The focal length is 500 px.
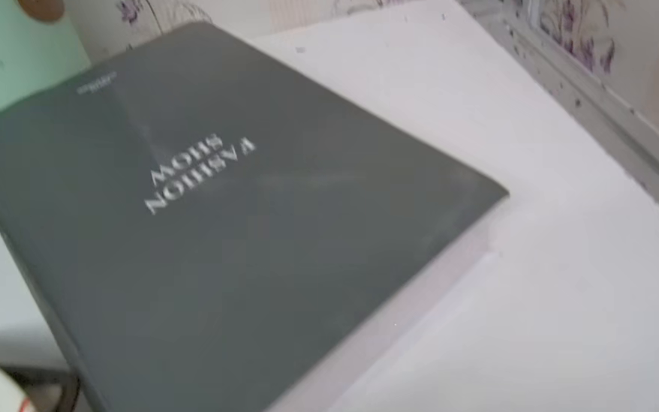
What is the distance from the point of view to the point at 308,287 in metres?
0.20

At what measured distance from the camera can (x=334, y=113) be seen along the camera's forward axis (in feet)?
0.91

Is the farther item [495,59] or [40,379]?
[495,59]

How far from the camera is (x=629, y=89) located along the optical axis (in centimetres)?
40.8

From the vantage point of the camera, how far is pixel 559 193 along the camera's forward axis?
27.1 cm

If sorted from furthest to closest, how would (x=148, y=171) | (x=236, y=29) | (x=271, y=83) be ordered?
1. (x=236, y=29)
2. (x=271, y=83)
3. (x=148, y=171)

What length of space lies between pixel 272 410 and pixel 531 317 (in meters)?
0.12

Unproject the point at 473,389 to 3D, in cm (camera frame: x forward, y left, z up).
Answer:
(19.7, -6.0, -7.0)

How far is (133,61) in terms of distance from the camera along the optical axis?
1.158 feet

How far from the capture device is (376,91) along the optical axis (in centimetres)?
37.2

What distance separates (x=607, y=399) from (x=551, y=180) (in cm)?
12.8

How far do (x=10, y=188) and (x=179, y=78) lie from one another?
110 mm

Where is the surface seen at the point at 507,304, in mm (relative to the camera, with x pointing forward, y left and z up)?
(224, -83, -43)

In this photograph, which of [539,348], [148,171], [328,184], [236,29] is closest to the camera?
[539,348]

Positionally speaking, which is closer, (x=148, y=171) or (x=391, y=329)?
(x=391, y=329)

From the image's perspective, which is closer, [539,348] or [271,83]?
[539,348]

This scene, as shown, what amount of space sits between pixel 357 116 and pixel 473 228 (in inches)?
3.63

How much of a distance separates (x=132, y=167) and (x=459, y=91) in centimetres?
21.7

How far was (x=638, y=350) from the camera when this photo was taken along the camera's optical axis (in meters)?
0.20

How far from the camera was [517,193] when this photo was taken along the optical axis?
0.903 feet

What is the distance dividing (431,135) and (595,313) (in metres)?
0.15

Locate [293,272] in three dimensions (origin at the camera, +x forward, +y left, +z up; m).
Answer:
(0.204, 0.013, -0.026)

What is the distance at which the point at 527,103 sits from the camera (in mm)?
339
